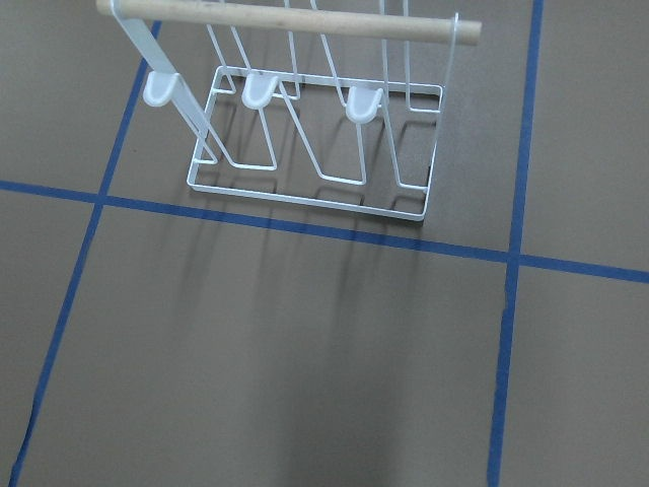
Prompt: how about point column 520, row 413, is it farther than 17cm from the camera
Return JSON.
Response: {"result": true}

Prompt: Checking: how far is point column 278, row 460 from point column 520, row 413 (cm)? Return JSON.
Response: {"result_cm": 20.1}

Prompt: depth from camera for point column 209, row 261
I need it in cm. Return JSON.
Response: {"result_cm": 44.3}

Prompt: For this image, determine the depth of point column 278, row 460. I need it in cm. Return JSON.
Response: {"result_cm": 39.0}

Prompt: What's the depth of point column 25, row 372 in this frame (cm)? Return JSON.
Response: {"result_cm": 43.8}

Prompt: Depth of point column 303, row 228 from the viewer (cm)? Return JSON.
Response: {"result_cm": 43.9}

